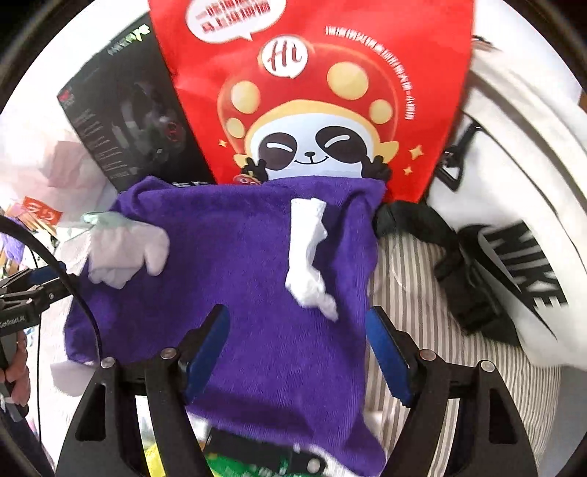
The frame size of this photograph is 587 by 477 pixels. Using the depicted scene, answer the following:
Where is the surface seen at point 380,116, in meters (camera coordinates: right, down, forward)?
(0.060, -0.097, 0.137)

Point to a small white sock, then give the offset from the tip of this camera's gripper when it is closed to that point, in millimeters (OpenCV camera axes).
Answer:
[306,252], offset (5, -34, 50)

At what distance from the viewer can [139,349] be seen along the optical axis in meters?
0.172

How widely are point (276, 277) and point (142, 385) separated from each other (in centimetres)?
15.0

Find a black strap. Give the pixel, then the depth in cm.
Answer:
(458, 267), 15.8 cm

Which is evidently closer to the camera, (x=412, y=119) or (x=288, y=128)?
(x=412, y=119)

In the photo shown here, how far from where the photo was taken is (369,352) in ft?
0.536

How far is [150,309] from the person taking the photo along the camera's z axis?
0.193 metres

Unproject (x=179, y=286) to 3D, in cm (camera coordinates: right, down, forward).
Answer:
(-12.0, 3.7, 20.4)

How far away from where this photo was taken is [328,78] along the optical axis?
0.122 meters

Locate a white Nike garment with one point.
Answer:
(524, 205)

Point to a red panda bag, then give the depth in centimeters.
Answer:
(323, 91), 13.1 centimeters

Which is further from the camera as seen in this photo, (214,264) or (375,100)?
(214,264)

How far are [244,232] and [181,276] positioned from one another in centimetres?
8.2

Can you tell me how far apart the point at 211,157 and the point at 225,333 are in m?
0.183

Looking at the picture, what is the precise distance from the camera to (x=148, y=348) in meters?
0.173

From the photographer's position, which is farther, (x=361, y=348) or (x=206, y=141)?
(x=206, y=141)

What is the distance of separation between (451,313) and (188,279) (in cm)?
25.7

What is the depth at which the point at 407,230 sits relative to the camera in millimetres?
215

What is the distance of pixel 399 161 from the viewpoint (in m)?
0.169

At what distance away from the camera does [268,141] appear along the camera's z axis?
0.176 meters
